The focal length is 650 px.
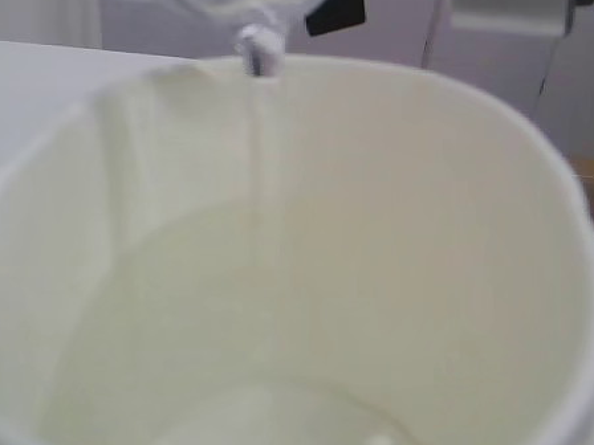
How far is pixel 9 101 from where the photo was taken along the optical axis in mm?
367

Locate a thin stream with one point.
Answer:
[261, 126]

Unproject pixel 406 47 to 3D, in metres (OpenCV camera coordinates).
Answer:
(0.276, -0.445, 1.675)

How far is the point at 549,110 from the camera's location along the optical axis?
1.803 metres

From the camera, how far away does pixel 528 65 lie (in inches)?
68.08

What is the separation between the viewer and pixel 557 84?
1759mm

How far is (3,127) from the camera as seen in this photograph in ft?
1.110

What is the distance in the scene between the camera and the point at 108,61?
1.433 ft

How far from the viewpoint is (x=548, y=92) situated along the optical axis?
5.808 ft

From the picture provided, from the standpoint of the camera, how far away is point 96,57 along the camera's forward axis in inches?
17.38

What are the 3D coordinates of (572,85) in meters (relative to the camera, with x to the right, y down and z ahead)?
(0.718, -0.360, 1.762)
